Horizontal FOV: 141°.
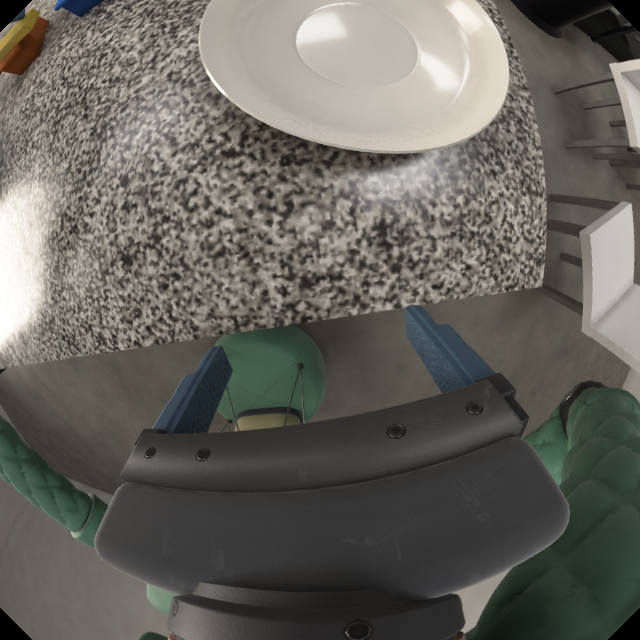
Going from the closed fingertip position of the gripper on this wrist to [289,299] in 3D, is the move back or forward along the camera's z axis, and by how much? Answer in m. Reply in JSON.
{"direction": "forward", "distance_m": 0.090}

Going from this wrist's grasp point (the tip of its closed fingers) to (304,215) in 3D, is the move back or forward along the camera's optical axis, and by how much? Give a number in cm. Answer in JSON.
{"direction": "forward", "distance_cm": 5.8}

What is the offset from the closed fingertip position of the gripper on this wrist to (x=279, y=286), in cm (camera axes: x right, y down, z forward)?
(-3.4, -4.4, 8.4)

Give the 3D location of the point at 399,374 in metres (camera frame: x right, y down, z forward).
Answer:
(0.398, 0.273, 1.238)

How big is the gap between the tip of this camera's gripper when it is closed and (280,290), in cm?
10.0

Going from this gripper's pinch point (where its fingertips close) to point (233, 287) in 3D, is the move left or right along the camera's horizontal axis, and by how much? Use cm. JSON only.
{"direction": "left", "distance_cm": 7.8}

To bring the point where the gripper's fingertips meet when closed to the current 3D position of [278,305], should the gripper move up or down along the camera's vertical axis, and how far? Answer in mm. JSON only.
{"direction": "up", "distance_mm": 26}

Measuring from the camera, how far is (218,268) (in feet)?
0.74

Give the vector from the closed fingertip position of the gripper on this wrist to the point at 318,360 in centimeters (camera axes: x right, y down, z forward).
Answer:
(-0.2, 15.0, 88.1)

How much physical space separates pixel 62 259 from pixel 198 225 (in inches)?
8.63

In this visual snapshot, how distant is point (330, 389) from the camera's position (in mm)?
1263

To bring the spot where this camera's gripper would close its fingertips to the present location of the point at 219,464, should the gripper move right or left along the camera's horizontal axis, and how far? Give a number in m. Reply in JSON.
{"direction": "left", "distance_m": 0.021}

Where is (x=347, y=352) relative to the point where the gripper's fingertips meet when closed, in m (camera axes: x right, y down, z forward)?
(0.130, 0.136, 1.024)

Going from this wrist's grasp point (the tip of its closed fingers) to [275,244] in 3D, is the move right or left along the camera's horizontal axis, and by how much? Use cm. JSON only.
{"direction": "left", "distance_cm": 3.5}

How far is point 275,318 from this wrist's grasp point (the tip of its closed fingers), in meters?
0.11

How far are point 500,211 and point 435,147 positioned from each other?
122 millimetres

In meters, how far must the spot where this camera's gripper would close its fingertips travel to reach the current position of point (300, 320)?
0.10

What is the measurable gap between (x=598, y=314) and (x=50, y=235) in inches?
57.63

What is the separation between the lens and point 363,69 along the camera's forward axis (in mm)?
147

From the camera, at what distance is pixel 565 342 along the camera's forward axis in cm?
121.5
